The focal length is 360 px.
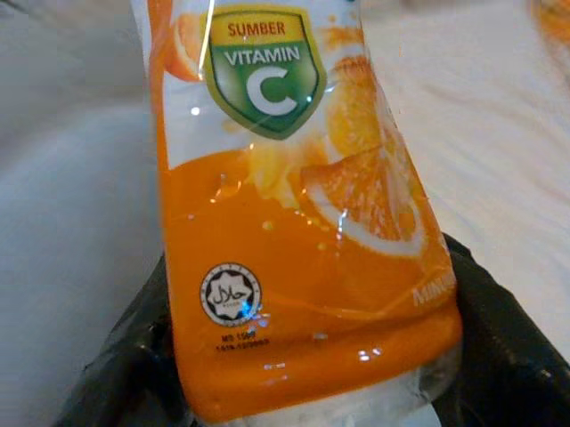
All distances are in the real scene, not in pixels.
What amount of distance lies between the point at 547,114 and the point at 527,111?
2.1 cm

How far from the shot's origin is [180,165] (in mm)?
61

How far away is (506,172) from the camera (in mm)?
362

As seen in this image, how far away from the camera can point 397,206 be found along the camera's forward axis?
0.209 ft

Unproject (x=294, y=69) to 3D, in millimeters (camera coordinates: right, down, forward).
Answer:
(2, -25, 65)

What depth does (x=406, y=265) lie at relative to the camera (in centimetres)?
6.1

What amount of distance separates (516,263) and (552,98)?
0.926 feet

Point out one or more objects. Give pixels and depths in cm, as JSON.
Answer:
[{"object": "orange bottle", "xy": [294, 205], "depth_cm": 5.9}]

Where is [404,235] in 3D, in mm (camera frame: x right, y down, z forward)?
(21, 4, 63)

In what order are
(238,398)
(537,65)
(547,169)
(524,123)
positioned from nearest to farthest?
(238,398) → (547,169) → (524,123) → (537,65)

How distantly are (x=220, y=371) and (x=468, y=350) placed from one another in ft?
0.137

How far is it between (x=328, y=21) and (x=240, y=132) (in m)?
0.029

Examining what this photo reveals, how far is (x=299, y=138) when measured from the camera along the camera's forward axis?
62 mm

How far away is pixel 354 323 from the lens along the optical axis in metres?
0.057

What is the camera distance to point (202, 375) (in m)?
0.056

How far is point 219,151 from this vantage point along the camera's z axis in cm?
6.0

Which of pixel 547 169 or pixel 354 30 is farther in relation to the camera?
pixel 547 169

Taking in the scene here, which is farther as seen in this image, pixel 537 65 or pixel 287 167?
pixel 537 65
